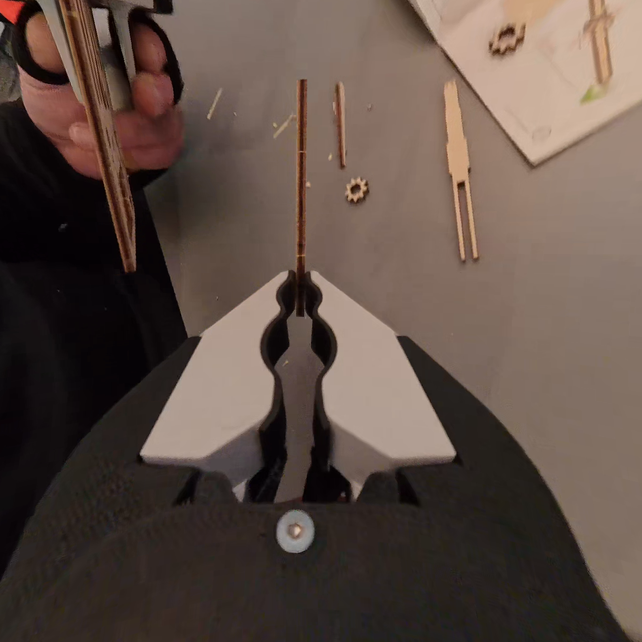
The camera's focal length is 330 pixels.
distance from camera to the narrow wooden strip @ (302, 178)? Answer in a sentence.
Relative to the camera, the narrow wooden strip @ (302, 178) sits at a depth of 147 mm.
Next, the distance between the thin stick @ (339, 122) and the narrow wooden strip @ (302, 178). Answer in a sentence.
The actual distance between the thin stick @ (339, 122) and the narrow wooden strip @ (302, 178) is close to 75 mm.
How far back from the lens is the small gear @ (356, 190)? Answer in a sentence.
Seen from the camera, the small gear @ (356, 190) lies at a depth of 190 mm.
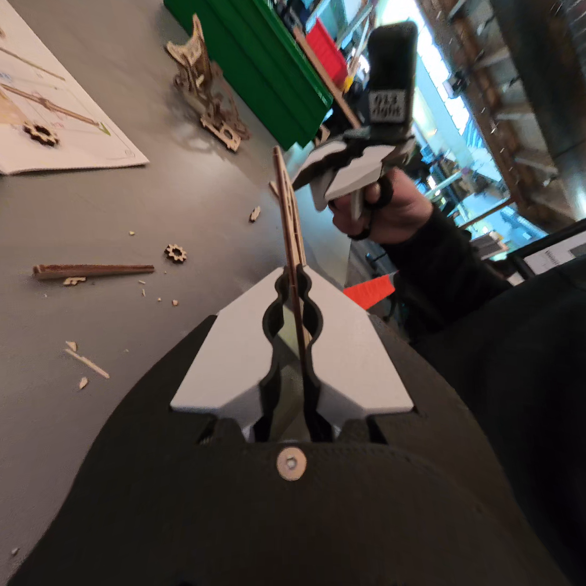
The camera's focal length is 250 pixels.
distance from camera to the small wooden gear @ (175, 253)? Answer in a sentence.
Relative to the camera, the small wooden gear @ (175, 253) sits at a depth of 174 mm.
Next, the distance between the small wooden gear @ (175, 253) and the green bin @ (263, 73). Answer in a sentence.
The actual distance between the small wooden gear @ (175, 253) and the green bin @ (263, 73) is close to 392 mm.
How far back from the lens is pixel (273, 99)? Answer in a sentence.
Seen from the camera, pixel (273, 99) lies at a depth of 413 mm.
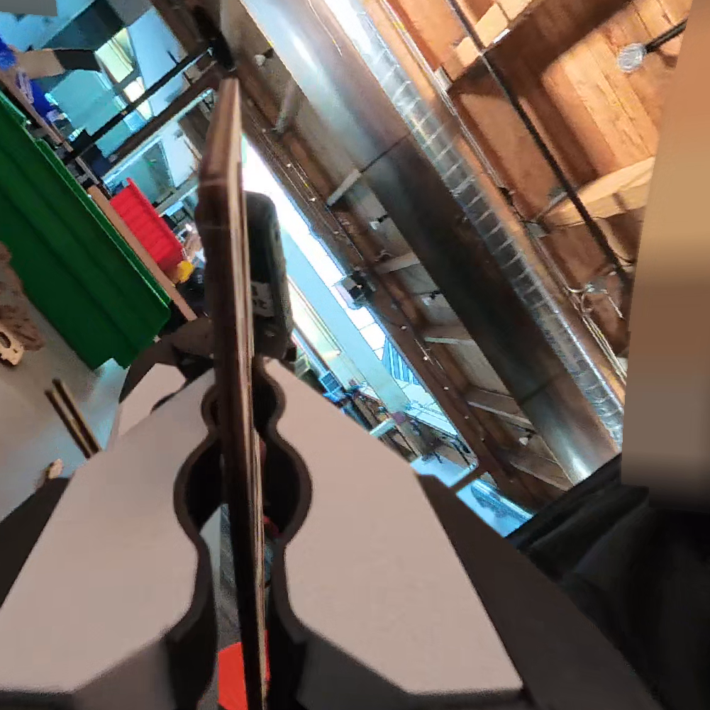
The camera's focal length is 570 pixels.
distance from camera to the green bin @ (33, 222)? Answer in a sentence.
Relative to the camera, the green bin @ (33, 222) sits at a depth of 504 mm.
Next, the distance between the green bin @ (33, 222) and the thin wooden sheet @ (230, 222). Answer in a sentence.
The actual distance between the green bin @ (33, 222) and the thin wooden sheet @ (230, 222) is close to 527 mm.
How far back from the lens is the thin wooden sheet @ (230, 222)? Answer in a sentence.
Seen from the camera, the thin wooden sheet @ (230, 222) lies at a depth of 76 mm.
